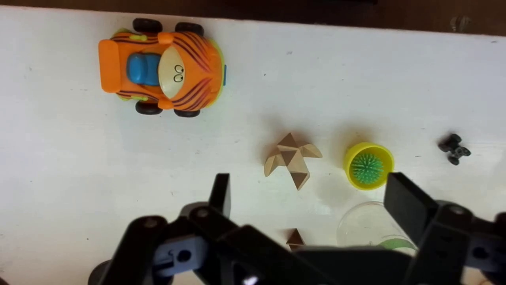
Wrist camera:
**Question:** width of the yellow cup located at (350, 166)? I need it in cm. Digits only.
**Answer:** 6

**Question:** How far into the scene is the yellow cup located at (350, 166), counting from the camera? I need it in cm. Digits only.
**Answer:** 35

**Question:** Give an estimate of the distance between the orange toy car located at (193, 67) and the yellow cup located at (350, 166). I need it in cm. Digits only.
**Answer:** 21

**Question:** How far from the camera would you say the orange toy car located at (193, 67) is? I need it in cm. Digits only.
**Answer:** 27

